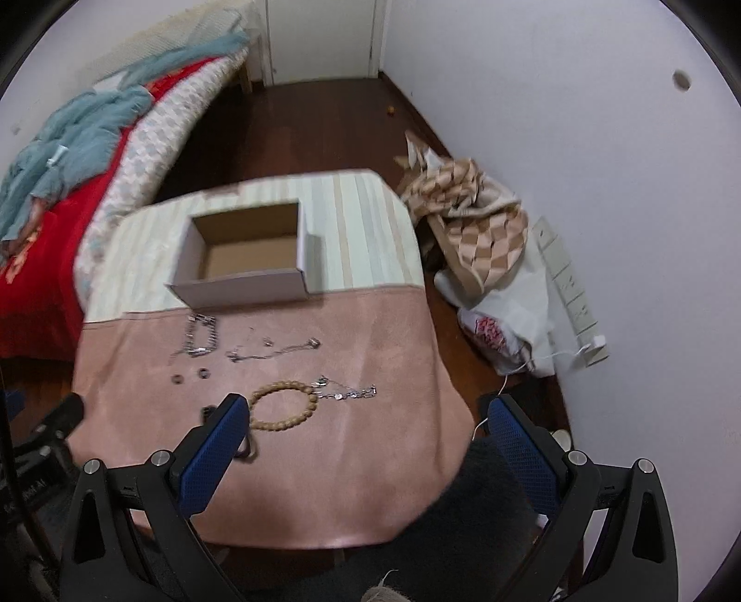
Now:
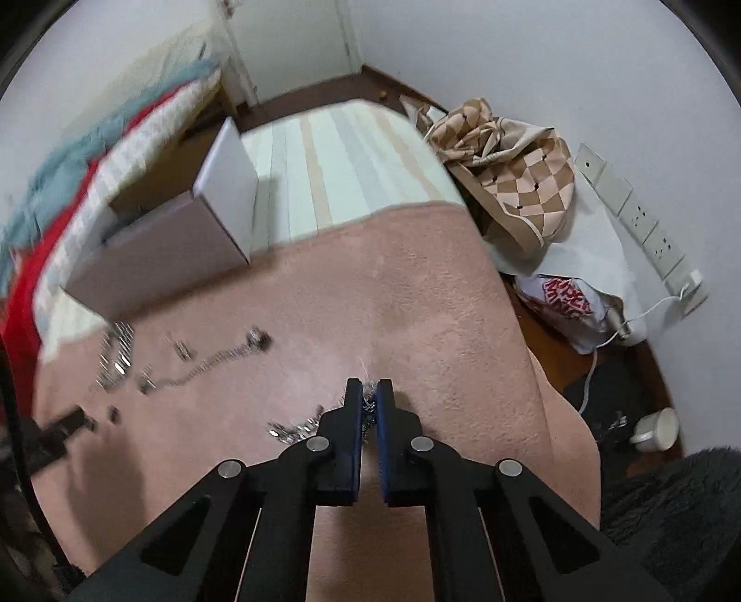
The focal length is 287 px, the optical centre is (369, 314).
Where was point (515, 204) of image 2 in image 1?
[471, 256]
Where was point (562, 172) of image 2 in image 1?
[516, 238]
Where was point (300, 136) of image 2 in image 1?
[334, 204]
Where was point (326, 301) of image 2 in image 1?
[348, 331]
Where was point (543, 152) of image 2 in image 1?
[507, 217]
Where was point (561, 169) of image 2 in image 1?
[515, 236]
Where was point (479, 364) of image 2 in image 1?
[409, 370]
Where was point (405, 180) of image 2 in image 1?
[395, 266]
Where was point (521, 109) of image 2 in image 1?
[504, 170]
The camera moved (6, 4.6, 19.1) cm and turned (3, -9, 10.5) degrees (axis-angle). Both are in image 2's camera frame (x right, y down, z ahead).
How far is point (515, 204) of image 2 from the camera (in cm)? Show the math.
Same point in image 1: (471, 256)
Lens distortion: too large to triangulate
Depth ≈ 49.5 cm
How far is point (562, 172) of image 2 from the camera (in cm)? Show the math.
Same point in image 1: (516, 238)
Lens distortion: too large to triangulate
Depth ≈ 43.7 cm
